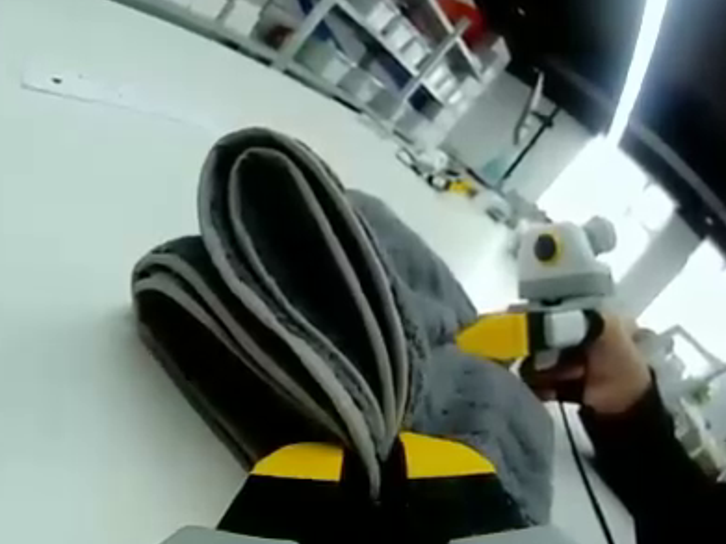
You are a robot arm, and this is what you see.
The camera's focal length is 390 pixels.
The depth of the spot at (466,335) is 20.7 centimeters.
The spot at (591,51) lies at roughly 328.3 centimeters from the camera.
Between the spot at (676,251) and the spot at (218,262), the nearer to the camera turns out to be the spot at (218,262).
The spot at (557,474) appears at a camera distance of 26.1 centimeters.
